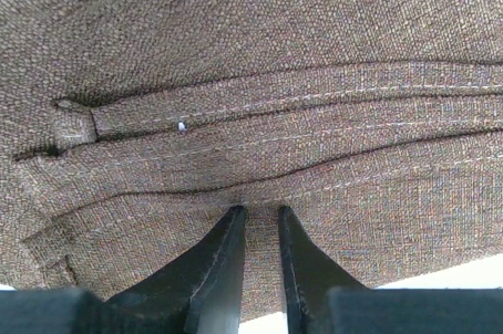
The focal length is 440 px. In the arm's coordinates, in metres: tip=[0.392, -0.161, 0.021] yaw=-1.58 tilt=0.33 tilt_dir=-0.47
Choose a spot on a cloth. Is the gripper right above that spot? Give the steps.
Cloth: pixel (399, 68)
Spot straight below the gripper: (261, 217)
Gap right in the picture ≈ 0.040 m
Gap up in the picture ≈ 0.053 m
Picture right, in the arm's axes = (cos(yaw), sin(yaw)) = (cos(-1.58), sin(-1.58)) = (-0.009, -1.000)
Picture up, in the arm's axes = (-sin(yaw), cos(yaw)) = (1.000, -0.009)
Move = gap right × picture right + gap up × picture up = 0.040 × (-0.009, -1.000) + 0.053 × (1.000, -0.009) = (0.053, -0.040) m
New position = tip + move = (0.392, -0.161) + (0.053, -0.040) = (0.445, -0.201) m
Distance to move = √(0.053² + (-0.040)²) = 0.066 m
Lined up (within 0.02 m)? 0.066 ≥ 0.02, so no
